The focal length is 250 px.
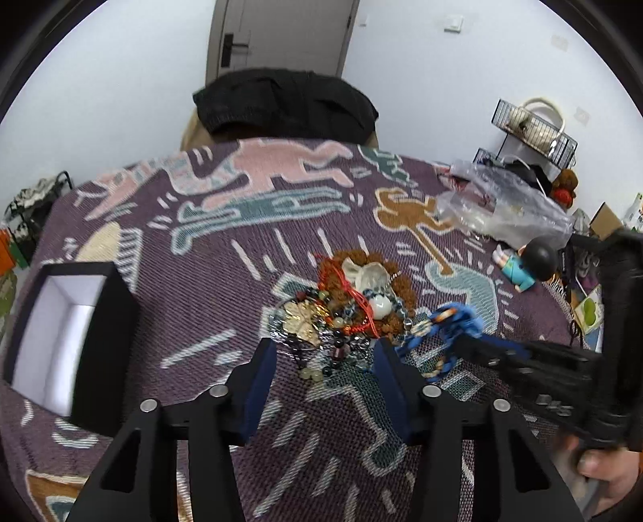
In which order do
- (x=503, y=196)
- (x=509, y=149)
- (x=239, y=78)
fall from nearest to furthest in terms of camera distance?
(x=503, y=196)
(x=239, y=78)
(x=509, y=149)

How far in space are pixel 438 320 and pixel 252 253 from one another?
0.18 m

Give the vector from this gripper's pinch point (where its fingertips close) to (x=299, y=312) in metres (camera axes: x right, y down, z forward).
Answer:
(-0.019, -0.009, 0.061)

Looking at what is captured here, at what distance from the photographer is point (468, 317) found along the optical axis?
0.16 meters

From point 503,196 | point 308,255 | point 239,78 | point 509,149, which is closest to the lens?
point 308,255

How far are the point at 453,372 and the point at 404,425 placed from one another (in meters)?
0.16

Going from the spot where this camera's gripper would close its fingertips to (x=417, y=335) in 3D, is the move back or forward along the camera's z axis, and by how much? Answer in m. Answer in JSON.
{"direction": "forward", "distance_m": 0.038}

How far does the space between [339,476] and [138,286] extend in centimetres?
22.9

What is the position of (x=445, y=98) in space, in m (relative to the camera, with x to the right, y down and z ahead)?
(0.517, -0.767, 0.742)

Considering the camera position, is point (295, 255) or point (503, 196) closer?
point (295, 255)

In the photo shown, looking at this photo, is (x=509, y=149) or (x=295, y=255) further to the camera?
(x=509, y=149)

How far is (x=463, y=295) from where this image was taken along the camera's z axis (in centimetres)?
25.3

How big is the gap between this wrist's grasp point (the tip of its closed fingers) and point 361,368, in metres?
0.06

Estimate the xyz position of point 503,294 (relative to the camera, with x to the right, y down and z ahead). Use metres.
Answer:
(0.245, 0.020, 0.272)

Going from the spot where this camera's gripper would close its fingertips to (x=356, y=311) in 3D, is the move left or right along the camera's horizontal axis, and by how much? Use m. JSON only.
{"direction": "right", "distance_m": 0.024}

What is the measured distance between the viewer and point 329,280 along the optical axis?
211mm

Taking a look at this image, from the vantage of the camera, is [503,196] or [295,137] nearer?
[503,196]

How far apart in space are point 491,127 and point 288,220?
89.1 centimetres

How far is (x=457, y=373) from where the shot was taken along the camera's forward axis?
0.610 feet

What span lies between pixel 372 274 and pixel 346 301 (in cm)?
4.2

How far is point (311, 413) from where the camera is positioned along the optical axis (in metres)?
0.15

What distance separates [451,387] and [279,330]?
0.15 meters

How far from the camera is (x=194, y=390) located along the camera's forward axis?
0.14 meters

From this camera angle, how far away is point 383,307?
181 mm

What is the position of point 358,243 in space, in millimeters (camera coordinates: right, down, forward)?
(40, -41, 277)

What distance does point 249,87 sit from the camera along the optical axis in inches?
17.23

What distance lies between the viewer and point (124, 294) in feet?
0.47
